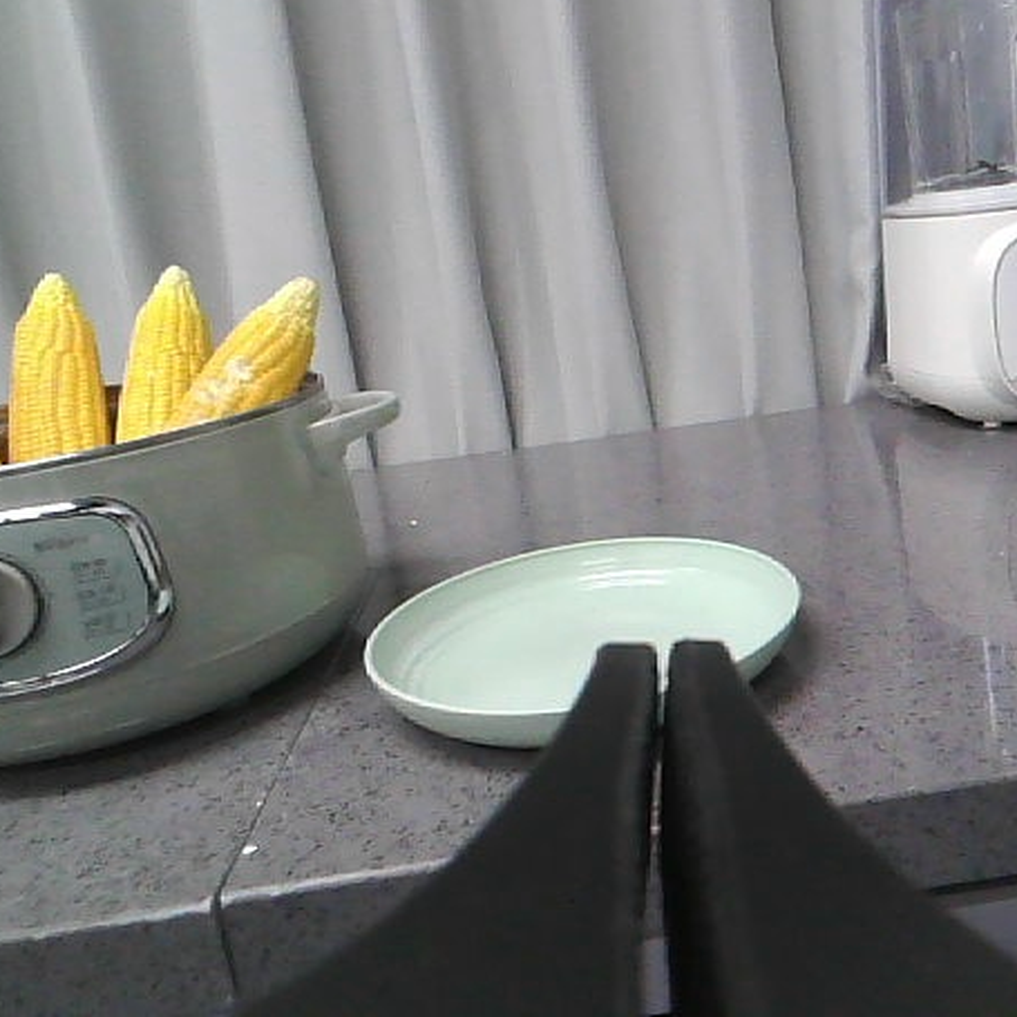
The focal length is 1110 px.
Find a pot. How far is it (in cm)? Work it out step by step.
Pixel: (139, 582)
Opposite edges: (133, 444), (210, 710)
Apparent size = sqrt((210 - 133)^2 + (710 - 444)^2) = 277 px
Physical size ≈ 12.1 cm
Distance = focal length * physical size / apparent size = 1110 * 12.1 / 277 = 48.5 cm
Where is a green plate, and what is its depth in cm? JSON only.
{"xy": [481, 658], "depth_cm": 51.7}
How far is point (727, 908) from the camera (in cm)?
7.0
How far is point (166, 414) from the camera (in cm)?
59.1
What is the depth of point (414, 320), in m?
0.985
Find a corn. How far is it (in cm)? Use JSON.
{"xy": [54, 396], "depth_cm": 59.3}
